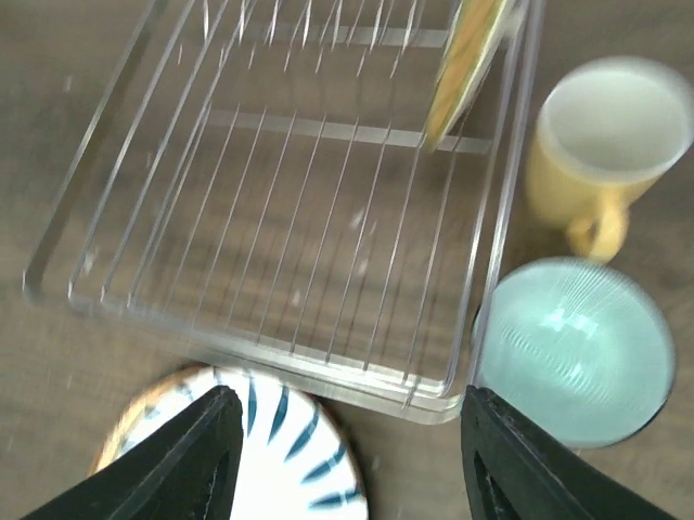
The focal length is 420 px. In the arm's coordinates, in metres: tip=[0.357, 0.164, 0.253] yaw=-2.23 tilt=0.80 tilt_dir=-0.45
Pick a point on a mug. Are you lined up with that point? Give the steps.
Mug: pixel (615, 124)
Going straight down, the gripper lands at: (418, 411)
Gap right in the image ≈ 0.147 m
Gap up in the image ≈ 0.186 m
Image right, in the arm's axes = (cos(yaw), sin(yaw)) = (cos(-2.23), sin(-2.23)) = (-0.612, -0.790)
Image up, in the arm's axes = (-sin(yaw), cos(yaw)) = (0.790, -0.612)
Move = gap right × image right + gap up × image up = 0.147 × (-0.612, -0.790) + 0.186 × (0.790, -0.612) = (0.057, -0.230) m
New position = tip + move = (0.357, 0.164) + (0.057, -0.230) = (0.414, -0.066) m
Distance to move = √(0.057² + (-0.230)²) = 0.237 m
Lined up (within 0.02 m)? 0.237 ≥ 0.02, so no
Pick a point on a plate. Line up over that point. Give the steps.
Plate: pixel (297, 470)
Going straight down, the gripper lands at: (418, 411)
Gap right in the image ≈ -0.080 m
Gap up in the image ≈ -0.039 m
Image right, in the arm's axes = (cos(yaw), sin(yaw)) = (cos(-2.23), sin(-2.23)) = (-0.612, -0.790)
Image up, in the arm's axes = (-sin(yaw), cos(yaw)) = (0.790, -0.612)
Move = gap right × image right + gap up × image up = -0.080 × (-0.612, -0.790) + (-0.039) × (0.790, -0.612) = (0.018, 0.087) m
New position = tip + move = (0.357, 0.164) + (0.018, 0.087) = (0.375, 0.251) m
Distance to move = √(0.018² + 0.087²) = 0.089 m
Lined up to begin with (within 0.02 m)? 0.089 ≥ 0.02, so no
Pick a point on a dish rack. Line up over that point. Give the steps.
Dish rack: pixel (256, 213)
Going straight down, the gripper lands at: (418, 411)
Gap right in the image ≈ -0.141 m
Gap up in the image ≈ 0.174 m
Image right, in the arm's axes = (cos(yaw), sin(yaw)) = (cos(-2.23), sin(-2.23)) = (-0.612, -0.790)
Image up, in the arm's axes = (-sin(yaw), cos(yaw)) = (0.790, -0.612)
Move = gap right × image right + gap up × image up = -0.141 × (-0.612, -0.790) + 0.174 × (0.790, -0.612) = (0.224, 0.005) m
New position = tip + move = (0.357, 0.164) + (0.224, 0.005) = (0.581, 0.169) m
Distance to move = √(0.224² + 0.005²) = 0.224 m
Lined up to begin with (within 0.02 m)? 0.224 ≥ 0.02, so no
